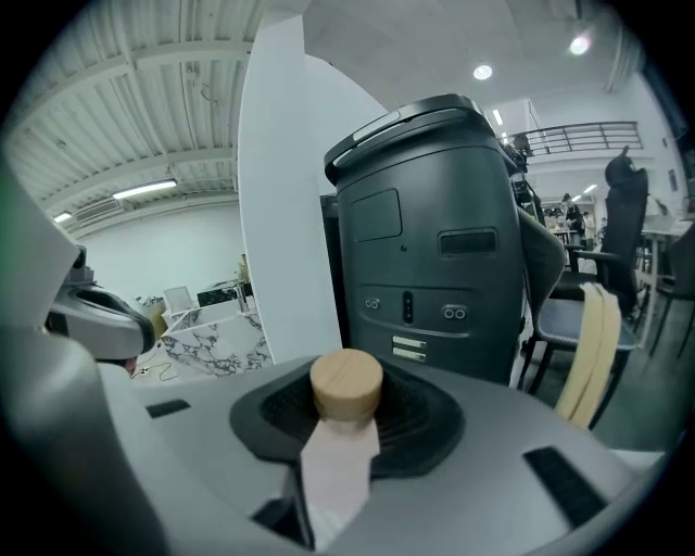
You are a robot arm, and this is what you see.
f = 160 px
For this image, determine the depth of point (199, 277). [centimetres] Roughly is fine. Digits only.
246
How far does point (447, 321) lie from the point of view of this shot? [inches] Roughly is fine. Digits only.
13
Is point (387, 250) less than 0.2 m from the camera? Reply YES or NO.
NO
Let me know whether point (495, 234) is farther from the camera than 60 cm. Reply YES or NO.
NO
